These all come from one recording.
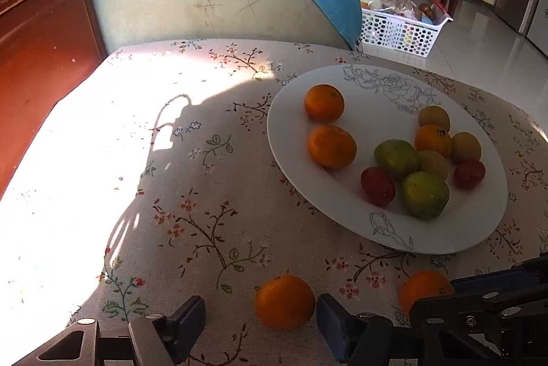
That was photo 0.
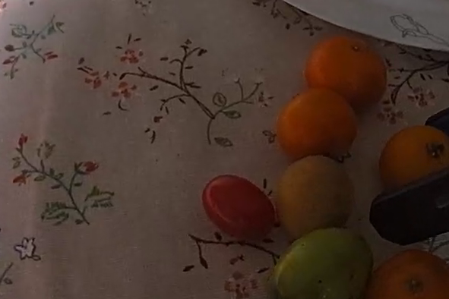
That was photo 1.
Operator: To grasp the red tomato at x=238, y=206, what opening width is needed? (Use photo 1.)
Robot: 1 in
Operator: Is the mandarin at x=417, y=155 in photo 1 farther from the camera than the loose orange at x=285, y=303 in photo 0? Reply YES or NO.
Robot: YES
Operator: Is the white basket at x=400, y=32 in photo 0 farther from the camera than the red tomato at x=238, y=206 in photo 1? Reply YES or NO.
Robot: YES
